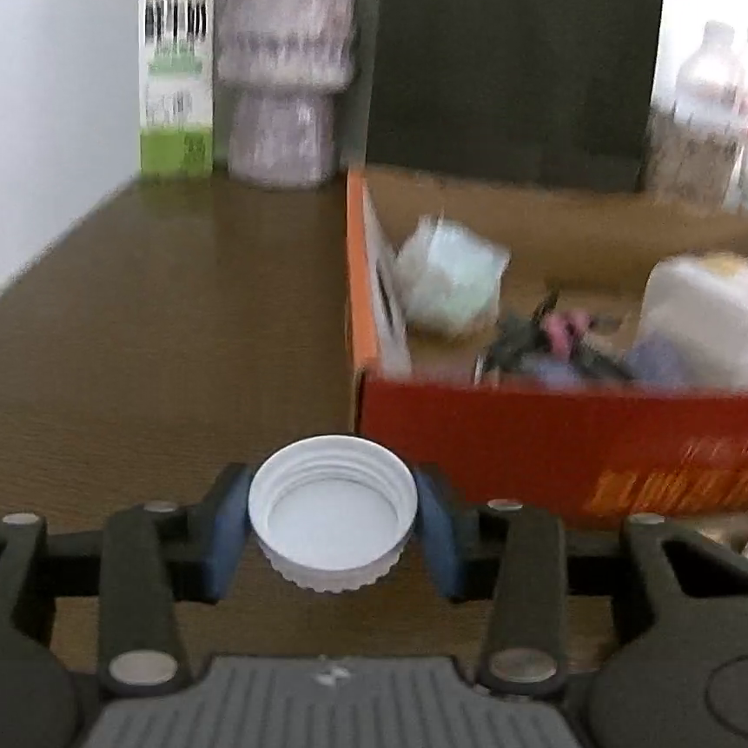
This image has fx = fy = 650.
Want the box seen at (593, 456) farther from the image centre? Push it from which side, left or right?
Left.
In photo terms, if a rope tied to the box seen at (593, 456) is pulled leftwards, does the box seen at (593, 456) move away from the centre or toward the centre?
Toward the centre.
